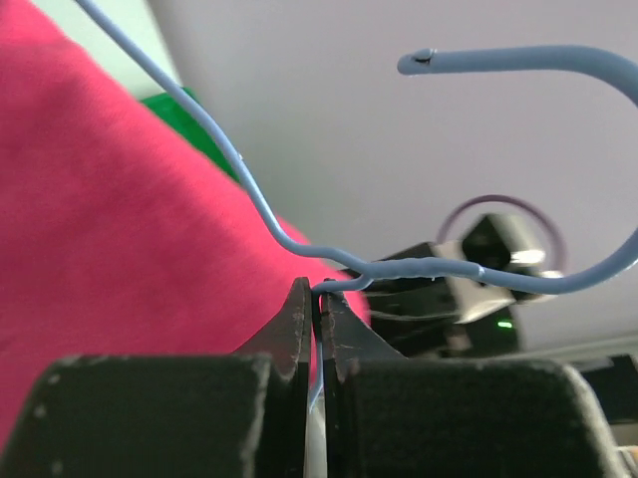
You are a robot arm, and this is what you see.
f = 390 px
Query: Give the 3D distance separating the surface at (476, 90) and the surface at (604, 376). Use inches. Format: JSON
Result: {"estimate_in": 26.1}
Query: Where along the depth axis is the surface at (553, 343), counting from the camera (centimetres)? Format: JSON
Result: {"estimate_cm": 77.8}
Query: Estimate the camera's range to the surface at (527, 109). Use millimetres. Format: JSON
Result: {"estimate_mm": 683}
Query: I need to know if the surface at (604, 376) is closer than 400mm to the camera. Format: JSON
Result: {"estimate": false}
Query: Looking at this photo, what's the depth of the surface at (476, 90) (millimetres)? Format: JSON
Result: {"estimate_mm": 698}
